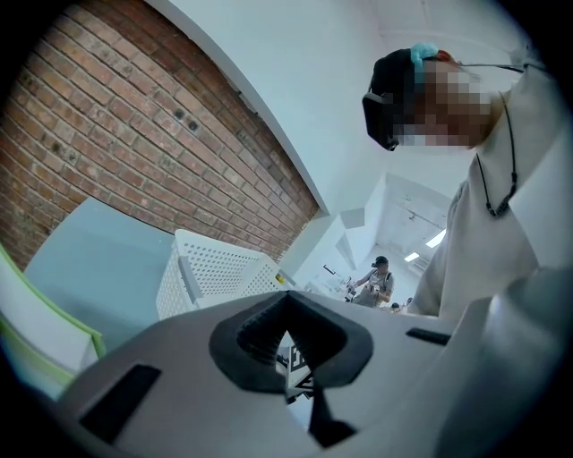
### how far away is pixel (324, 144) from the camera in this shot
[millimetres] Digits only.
705

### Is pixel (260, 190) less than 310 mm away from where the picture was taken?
No

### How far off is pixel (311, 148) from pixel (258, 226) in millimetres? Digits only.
564

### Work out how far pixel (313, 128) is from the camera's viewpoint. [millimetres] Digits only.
600

